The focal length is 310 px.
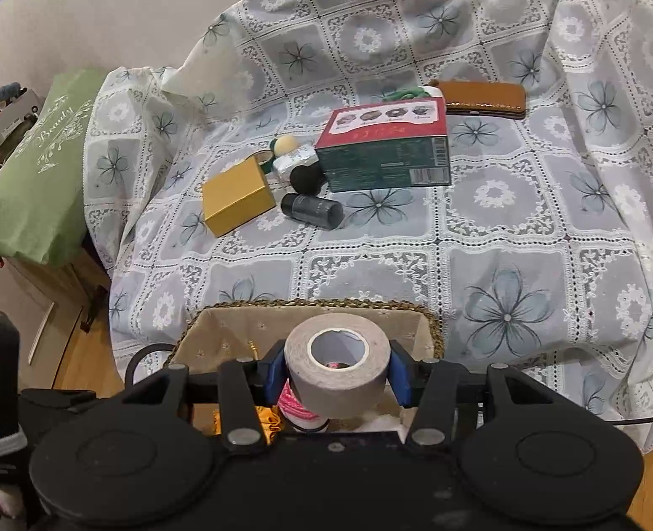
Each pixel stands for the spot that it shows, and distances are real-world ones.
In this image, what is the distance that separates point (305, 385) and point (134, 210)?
498 mm

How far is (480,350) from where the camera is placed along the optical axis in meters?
0.218

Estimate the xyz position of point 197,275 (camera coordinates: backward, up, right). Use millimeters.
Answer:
(-336, -11, -146)

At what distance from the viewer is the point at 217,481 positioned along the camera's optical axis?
0.141 ft

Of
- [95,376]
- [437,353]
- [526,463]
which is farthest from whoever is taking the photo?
[95,376]

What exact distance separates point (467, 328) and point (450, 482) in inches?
7.90

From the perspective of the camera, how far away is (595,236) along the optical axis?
196mm

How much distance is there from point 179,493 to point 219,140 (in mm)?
619

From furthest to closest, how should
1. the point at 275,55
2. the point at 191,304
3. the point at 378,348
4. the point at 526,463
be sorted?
1. the point at 275,55
2. the point at 191,304
3. the point at 378,348
4. the point at 526,463

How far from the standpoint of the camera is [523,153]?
28.7 cm

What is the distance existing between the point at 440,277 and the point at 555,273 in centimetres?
9.8

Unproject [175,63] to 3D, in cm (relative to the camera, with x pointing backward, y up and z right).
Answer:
(-50.9, 42.7, -32.4)

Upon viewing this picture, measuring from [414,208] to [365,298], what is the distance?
4.18 inches

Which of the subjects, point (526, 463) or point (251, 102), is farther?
point (251, 102)

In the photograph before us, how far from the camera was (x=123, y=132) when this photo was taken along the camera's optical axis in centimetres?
44.5

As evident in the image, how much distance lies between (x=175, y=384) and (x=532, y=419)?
0.297ft

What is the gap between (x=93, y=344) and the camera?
122.5 cm

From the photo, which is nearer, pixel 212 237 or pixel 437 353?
pixel 437 353

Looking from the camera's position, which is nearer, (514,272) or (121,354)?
(514,272)

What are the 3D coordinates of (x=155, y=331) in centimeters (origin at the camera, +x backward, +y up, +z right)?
(-33.0, -7.8, -20.3)

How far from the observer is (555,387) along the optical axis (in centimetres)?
21.0

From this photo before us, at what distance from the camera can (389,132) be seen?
0.933 ft

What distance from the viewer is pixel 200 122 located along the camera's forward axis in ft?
1.927
